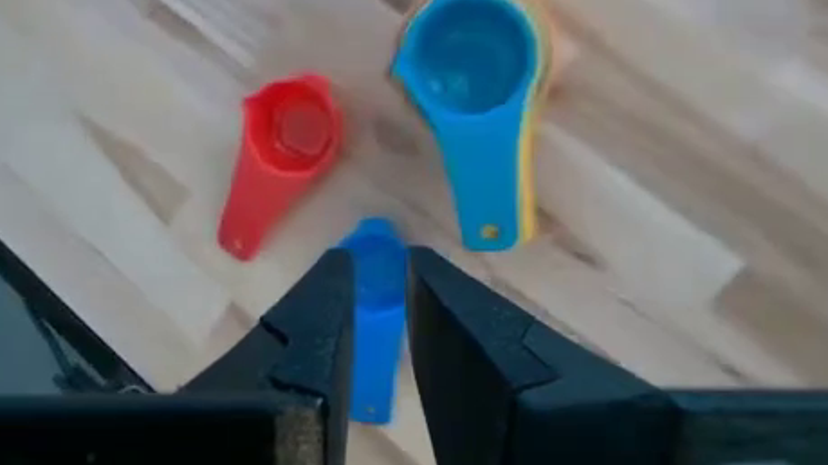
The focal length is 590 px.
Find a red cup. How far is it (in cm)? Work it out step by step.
Position in the image: (291, 134)
Endpoints: (271, 227), (302, 75)
Apparent size = sqrt((302 - 271)^2 + (227 - 75)^2) = 155 px
Physical size: about 10.0 cm
Distance from the camera = focal length * physical size / apparent size = 590 * 10.0 / 155 = 38.1 cm
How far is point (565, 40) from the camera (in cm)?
34.6
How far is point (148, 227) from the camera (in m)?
0.423
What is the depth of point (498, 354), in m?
0.066
